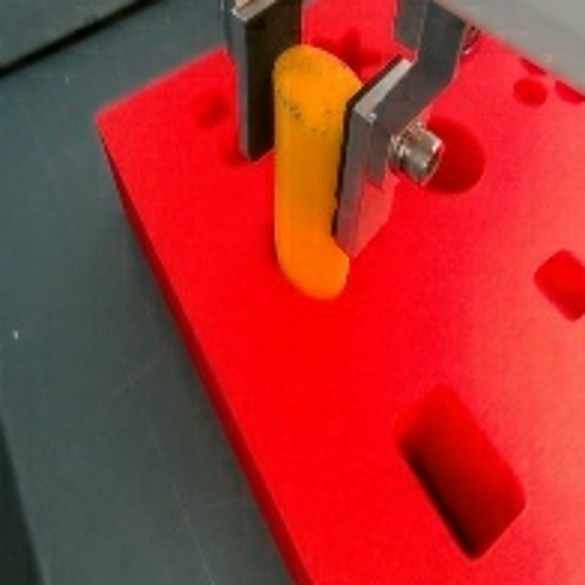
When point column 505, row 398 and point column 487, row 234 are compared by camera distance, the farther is point column 487, row 234.
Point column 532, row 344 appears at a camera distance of 15.7 centimetres.
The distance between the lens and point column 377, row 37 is 23.4 centimetres.
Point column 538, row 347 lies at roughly 15.6 centimetres from the camera.
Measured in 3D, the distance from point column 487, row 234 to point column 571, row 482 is 7.1 centimetres.
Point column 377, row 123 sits 10.7 centimetres from the camera.
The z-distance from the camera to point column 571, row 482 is 13.7 centimetres.
